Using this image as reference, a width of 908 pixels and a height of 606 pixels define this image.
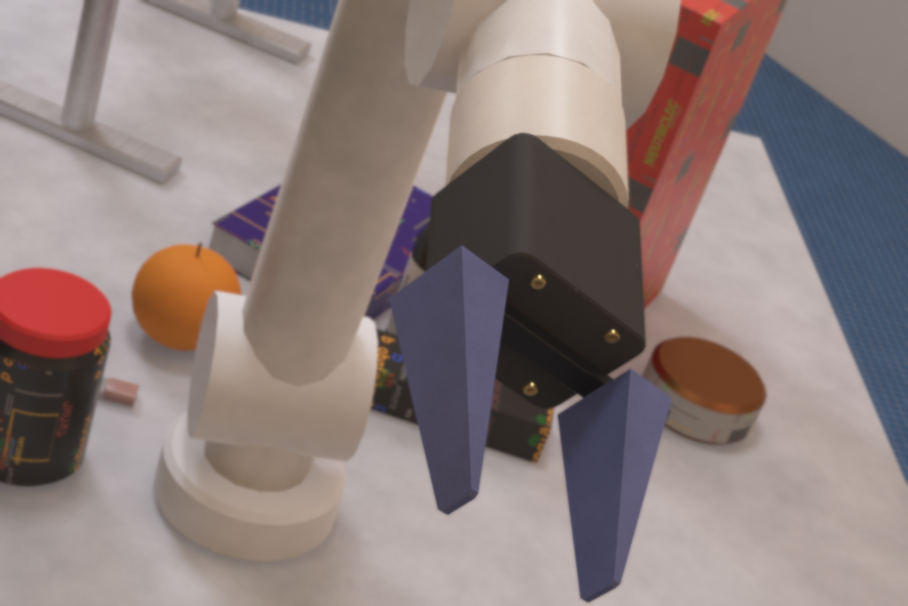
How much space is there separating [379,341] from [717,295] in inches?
14.11

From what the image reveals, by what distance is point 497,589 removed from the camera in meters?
0.99

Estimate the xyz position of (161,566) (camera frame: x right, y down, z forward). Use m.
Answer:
(-0.158, 0.142, 0.927)

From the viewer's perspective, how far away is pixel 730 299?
1.36m

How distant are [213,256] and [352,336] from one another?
8.13 inches

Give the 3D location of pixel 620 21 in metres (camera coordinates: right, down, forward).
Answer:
(0.063, -0.106, 0.648)

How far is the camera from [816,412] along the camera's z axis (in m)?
1.26

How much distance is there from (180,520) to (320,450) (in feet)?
0.29

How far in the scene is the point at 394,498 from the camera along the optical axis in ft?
3.39

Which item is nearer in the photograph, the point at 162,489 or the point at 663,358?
the point at 162,489

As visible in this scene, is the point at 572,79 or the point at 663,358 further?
the point at 663,358

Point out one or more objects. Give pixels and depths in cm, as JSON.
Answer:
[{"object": "jar", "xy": [49, 372], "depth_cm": 89.8}, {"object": "can", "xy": [706, 389], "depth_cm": 117.0}]

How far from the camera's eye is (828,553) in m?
1.12

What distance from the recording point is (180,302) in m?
1.05

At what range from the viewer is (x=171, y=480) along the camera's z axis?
0.94m

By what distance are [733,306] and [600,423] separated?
818 mm

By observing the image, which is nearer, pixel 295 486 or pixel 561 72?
pixel 561 72

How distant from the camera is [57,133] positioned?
49.40 inches
